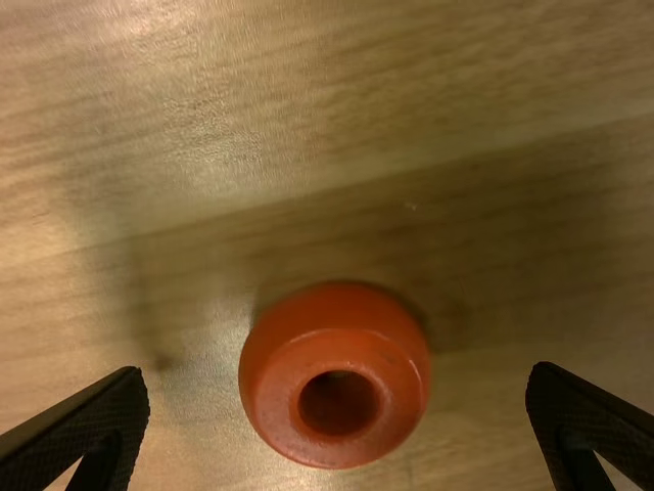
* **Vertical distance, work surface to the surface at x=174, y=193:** 0 inches
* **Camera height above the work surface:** 3 inches
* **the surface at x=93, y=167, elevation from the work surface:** 0 inches
